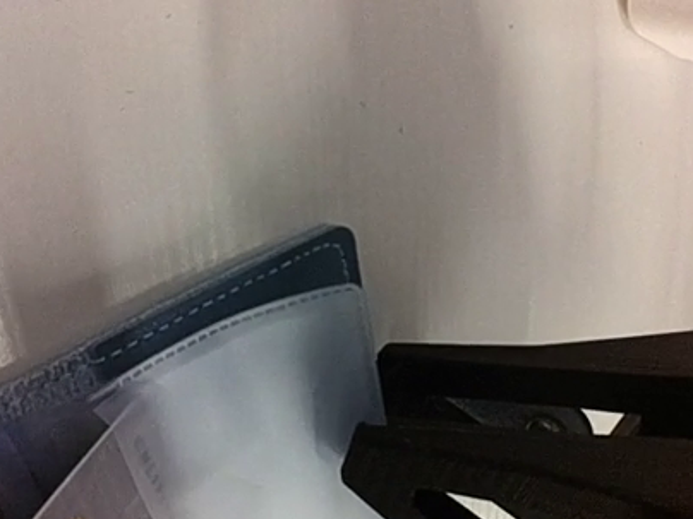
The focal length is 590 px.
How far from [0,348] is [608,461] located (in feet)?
0.33

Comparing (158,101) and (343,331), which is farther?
(343,331)

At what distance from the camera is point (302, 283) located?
0.372 ft

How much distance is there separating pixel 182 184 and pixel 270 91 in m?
0.02

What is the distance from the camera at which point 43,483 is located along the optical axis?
0.263 ft

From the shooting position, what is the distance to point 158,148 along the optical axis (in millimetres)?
92

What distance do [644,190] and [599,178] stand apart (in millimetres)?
57

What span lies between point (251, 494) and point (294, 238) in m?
0.05

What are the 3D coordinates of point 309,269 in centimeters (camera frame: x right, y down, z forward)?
(-0.7, 0.2, 11.5)

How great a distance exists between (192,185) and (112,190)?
15 mm

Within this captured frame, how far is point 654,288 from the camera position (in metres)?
0.28

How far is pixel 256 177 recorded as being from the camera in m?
0.11

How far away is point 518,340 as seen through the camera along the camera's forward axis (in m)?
0.18

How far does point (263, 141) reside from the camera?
106 mm

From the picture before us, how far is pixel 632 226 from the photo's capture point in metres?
0.24

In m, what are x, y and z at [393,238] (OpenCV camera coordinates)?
(0.011, -0.005, 0.134)

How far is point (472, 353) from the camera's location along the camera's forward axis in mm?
122

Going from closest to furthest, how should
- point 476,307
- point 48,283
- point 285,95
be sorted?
point 48,283, point 285,95, point 476,307

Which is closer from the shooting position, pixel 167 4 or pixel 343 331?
pixel 167 4

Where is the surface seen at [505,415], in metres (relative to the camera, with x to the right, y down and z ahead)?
(0.036, 0.036, 0.128)

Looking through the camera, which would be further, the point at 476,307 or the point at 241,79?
the point at 476,307

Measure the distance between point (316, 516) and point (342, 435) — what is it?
0.063 feet

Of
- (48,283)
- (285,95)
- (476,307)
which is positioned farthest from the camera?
(476,307)
